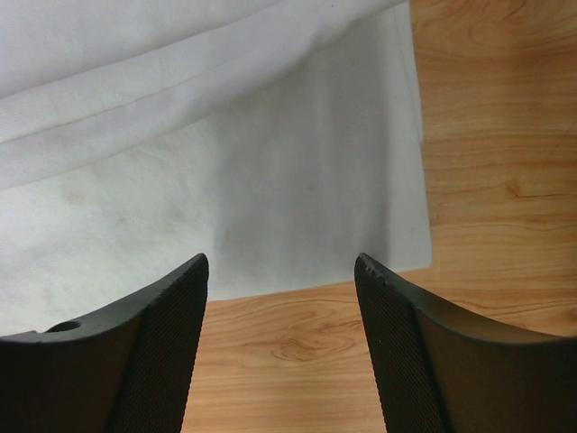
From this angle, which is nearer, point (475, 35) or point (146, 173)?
point (475, 35)

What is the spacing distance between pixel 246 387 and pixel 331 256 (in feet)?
0.33

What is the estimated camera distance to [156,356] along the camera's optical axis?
0.288ft

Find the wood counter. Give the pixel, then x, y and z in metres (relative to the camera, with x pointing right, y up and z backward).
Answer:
[487,180], at (0.090, 0.015, -0.154)

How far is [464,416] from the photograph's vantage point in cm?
6.4

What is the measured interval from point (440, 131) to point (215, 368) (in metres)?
0.17

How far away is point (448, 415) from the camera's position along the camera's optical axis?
0.07 metres

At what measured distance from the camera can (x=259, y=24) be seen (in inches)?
5.05

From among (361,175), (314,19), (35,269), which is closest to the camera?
(314,19)

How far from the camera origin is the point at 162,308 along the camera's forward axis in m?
0.09

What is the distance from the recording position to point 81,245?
16.9cm

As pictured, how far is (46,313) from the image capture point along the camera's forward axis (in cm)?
18.4

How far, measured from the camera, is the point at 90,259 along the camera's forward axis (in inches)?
6.75

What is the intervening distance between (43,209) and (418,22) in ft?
0.59

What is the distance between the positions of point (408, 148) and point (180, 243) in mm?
112

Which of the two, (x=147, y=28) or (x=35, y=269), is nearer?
(x=147, y=28)

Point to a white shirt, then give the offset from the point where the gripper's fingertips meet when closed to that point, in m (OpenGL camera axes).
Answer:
(225, 162), offset (-0.024, 0.043, -0.003)

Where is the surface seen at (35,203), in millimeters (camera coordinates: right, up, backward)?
(-116, 5, -160)

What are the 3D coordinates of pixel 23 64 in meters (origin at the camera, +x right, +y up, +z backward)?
(-0.104, 0.060, -0.137)
